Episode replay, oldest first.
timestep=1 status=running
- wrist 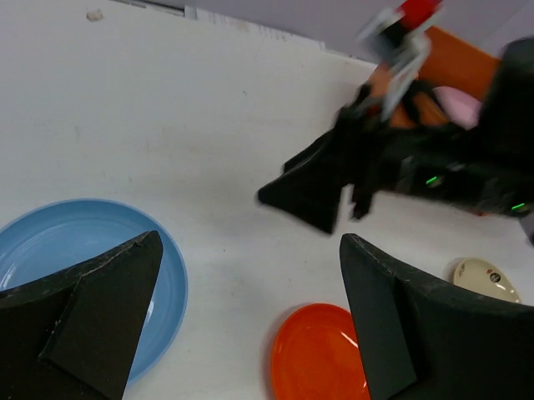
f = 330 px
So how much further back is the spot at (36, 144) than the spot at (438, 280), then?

The extra depth of the spot at (36, 144) over the spot at (438, 280) is 11.8 inches.

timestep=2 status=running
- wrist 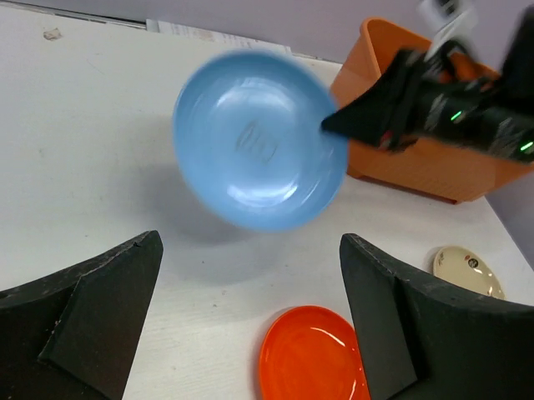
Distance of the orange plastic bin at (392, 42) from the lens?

The distance between the lens and the orange plastic bin at (392, 42) is 24.6 inches.

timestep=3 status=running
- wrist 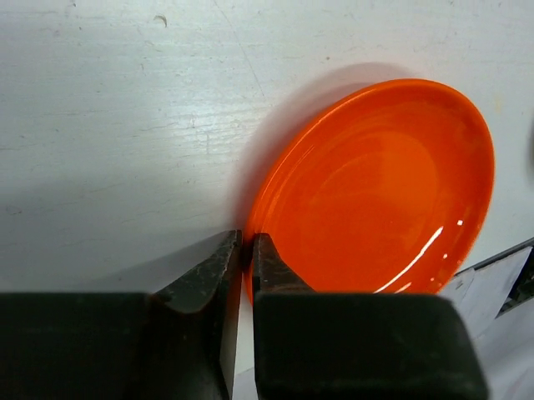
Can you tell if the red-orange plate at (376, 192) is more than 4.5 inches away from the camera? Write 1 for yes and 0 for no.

1

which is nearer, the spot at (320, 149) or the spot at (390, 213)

Of the spot at (320, 149) and the spot at (390, 213), the lower depth value goes to the spot at (320, 149).

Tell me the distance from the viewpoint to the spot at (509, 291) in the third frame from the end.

The z-distance from the camera to the spot at (509, 291) in the third frame from the end is 22.1 inches.

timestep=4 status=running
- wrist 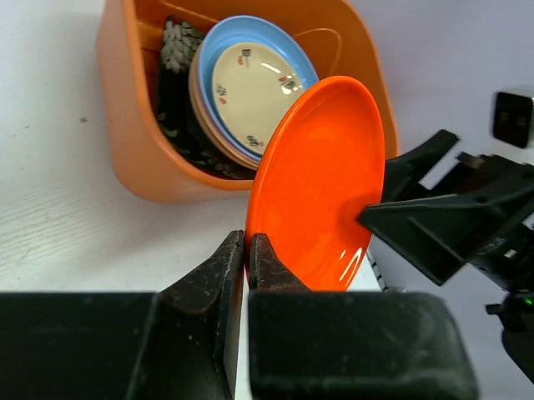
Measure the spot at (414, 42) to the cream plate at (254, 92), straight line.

Measured in 3D, the distance from the spot at (414, 42) to the cream plate at (254, 92) is 11.3 inches.

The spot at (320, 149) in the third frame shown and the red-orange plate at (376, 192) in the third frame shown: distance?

The distance separating the spot at (320, 149) in the third frame shown and the red-orange plate at (376, 192) in the third frame shown is roughly 2.0 inches.

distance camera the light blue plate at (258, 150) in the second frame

From the look of it, the light blue plate at (258, 150) in the second frame is 14.7 inches from the camera.

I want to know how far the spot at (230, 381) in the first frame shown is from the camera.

The spot at (230, 381) in the first frame shown is at a depth of 13.8 inches.

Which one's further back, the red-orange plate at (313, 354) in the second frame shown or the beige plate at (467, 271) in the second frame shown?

As for the red-orange plate at (313, 354) in the second frame shown and the beige plate at (467, 271) in the second frame shown, the farther away is the beige plate.

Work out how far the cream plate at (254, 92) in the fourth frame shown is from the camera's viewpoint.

The distance between the camera and the cream plate at (254, 92) in the fourth frame shown comes out to 17.0 inches.

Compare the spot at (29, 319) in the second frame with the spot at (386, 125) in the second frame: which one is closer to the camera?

Of the spot at (29, 319) in the second frame and the spot at (386, 125) in the second frame, the camera is closer to the spot at (29, 319) in the second frame.

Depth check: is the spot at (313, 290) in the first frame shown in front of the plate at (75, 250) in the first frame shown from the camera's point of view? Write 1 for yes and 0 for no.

0

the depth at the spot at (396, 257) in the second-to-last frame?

Measured from the camera, the spot at (396, 257) in the second-to-last frame is 8.3 inches away.

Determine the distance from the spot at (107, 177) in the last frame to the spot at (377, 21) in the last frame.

The spot at (107, 177) in the last frame and the spot at (377, 21) in the last frame are 19.2 inches apart.

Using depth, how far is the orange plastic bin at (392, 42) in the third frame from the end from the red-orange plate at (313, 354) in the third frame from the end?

Measured point to point, the orange plastic bin at (392, 42) in the third frame from the end and the red-orange plate at (313, 354) in the third frame from the end are 22.7 inches apart.

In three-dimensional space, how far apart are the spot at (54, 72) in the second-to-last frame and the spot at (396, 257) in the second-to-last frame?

The straight-line distance between the spot at (54, 72) in the second-to-last frame and the spot at (396, 257) in the second-to-last frame is 8.0 inches.

